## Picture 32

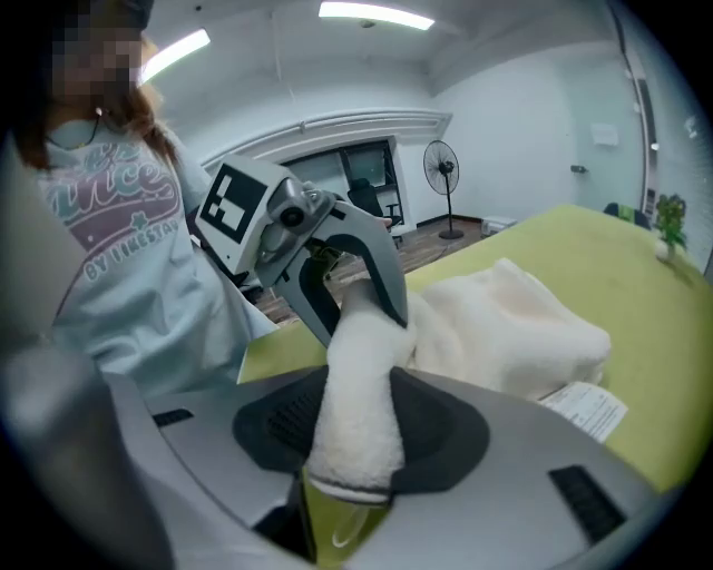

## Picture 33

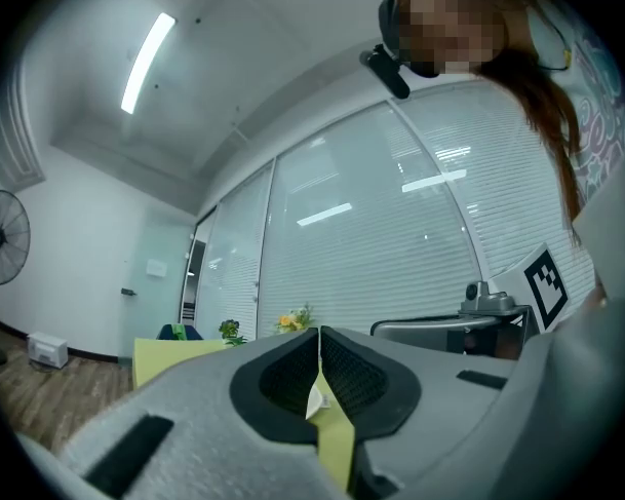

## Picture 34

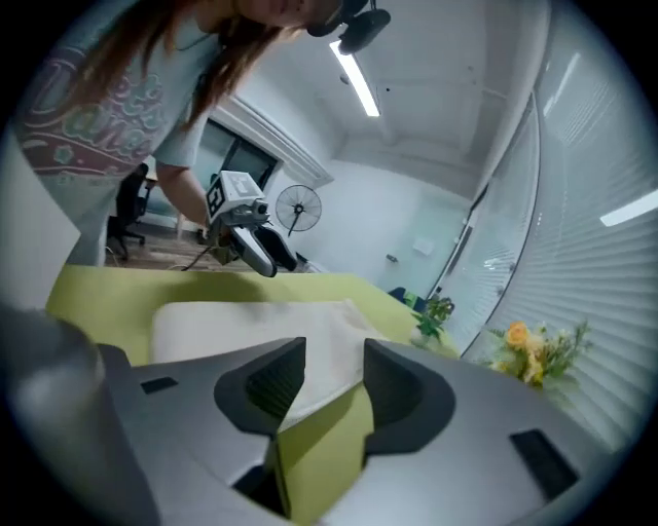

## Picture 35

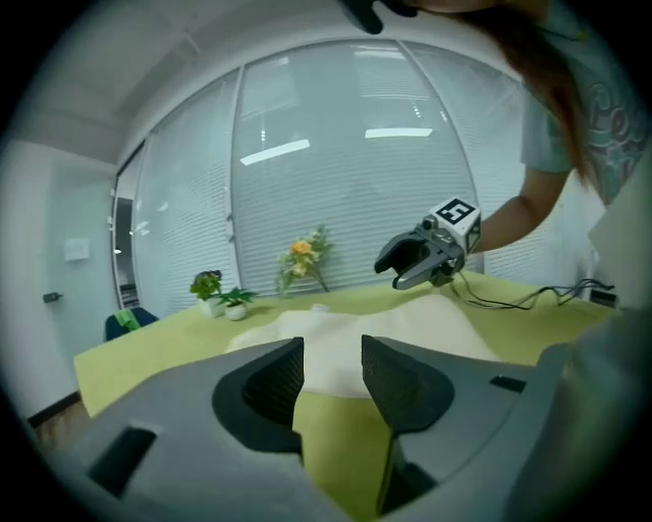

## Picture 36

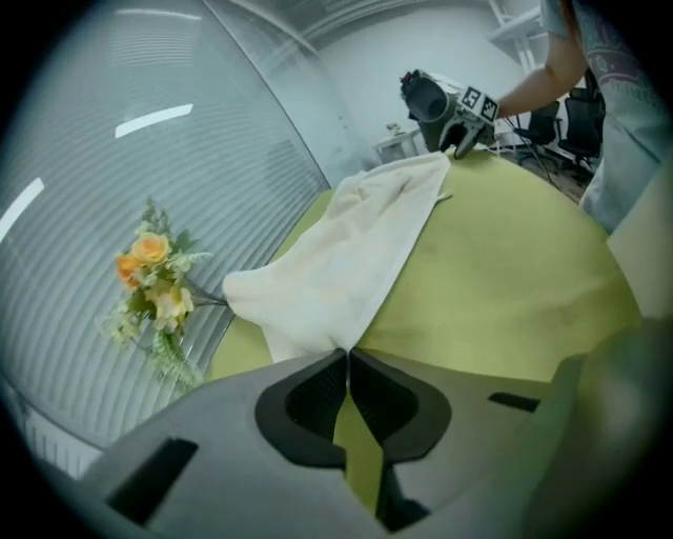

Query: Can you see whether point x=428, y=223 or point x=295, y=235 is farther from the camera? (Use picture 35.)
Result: point x=295, y=235
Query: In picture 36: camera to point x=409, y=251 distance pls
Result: 0.17 meters from the camera.
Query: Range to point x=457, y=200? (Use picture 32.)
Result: Roughly 2.70 meters from the viewpoint.
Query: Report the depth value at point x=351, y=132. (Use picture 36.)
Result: It's 1.43 meters away.
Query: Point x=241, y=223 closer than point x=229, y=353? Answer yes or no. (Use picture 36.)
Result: no
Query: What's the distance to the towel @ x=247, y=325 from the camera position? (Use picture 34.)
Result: The depth is 0.18 meters.
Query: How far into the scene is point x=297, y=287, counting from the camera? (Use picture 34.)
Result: Close to 0.33 meters.
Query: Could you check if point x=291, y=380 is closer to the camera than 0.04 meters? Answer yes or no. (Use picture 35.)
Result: no
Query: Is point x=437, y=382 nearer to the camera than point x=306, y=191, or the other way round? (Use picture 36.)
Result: The nearer one is point x=437, y=382.
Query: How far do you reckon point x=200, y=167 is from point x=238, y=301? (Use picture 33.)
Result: Somewhere around 2.89 meters.
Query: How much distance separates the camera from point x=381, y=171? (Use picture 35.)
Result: Roughly 0.54 meters.
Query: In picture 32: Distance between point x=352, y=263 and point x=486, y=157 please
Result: About 2.63 meters, straight-line.
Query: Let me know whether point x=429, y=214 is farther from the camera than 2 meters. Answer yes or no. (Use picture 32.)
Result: yes
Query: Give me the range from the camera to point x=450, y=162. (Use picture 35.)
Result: Close to 0.49 meters.
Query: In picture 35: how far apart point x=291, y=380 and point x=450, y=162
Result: It comes to 0.85 meters.
